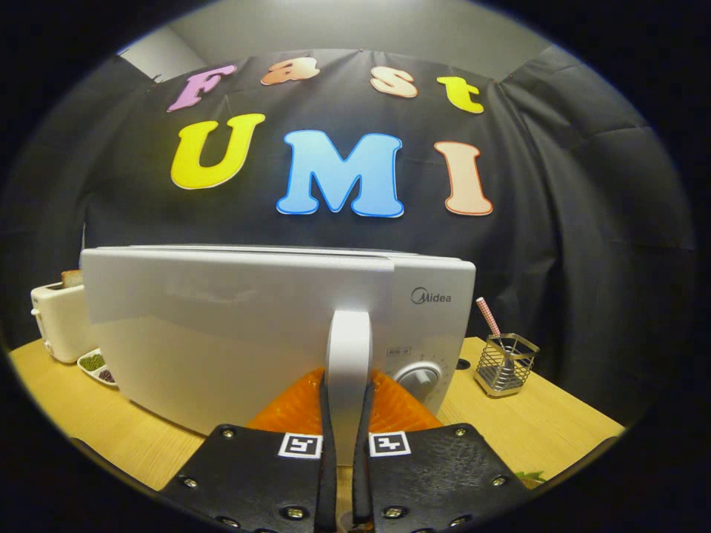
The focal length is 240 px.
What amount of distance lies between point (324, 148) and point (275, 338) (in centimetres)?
65.7

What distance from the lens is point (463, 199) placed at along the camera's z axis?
0.64m

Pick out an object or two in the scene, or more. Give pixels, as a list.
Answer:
- small square black-and-white coded marker (301, 446)

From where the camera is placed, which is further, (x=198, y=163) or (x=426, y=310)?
(x=198, y=163)

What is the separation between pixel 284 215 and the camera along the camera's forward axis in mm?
614

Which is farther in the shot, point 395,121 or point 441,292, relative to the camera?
point 395,121

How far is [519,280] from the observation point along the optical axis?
622mm

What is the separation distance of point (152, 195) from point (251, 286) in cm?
82.0

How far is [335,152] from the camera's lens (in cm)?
62.2

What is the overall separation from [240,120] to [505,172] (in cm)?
90.1

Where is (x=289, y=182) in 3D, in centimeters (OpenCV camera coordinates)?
(-17.9, -26.7, 61.4)

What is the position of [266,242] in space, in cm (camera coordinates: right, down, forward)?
(-23.6, -7.5, 61.2)

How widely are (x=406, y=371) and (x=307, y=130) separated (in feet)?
2.44

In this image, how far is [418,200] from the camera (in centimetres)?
63.5

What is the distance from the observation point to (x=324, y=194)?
2.035 ft

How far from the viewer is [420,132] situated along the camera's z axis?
0.64 metres

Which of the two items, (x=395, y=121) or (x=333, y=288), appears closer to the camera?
(x=333, y=288)

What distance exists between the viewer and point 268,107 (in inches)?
23.93
